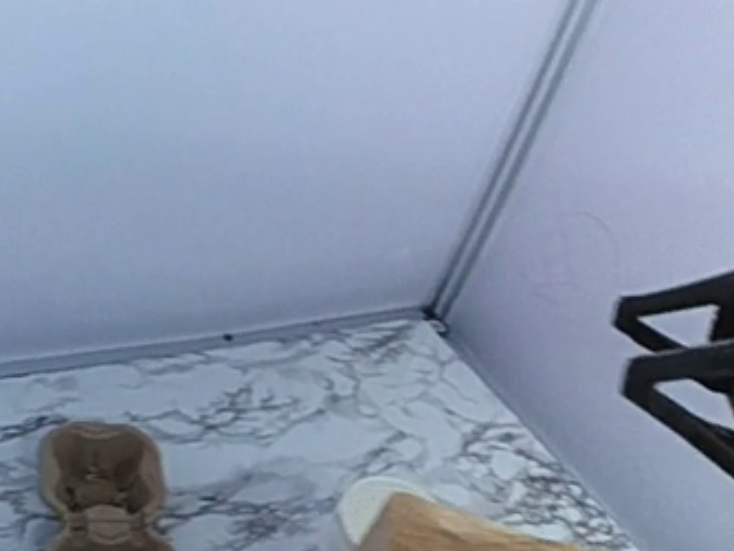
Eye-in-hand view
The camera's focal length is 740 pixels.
**Distance of the spot at pixel (370, 385) from the lens?**
Roughly 875 millimetres.

**What's the distance between the spot at pixel (370, 385) and the spot at pixel (644, 49)?**
Around 518 millimetres, point to point.

**Which is nearest the camera out of the spot at pixel (451, 418) and the spot at pixel (337, 470)?**
The spot at pixel (337, 470) is closer.

**The spot at pixel (401, 503) — depth?**
The spot at pixel (401, 503) sits about 317 millimetres away.

**Estimate how far from the lens the spot at pixel (216, 435) is.**
718 millimetres, roughly.

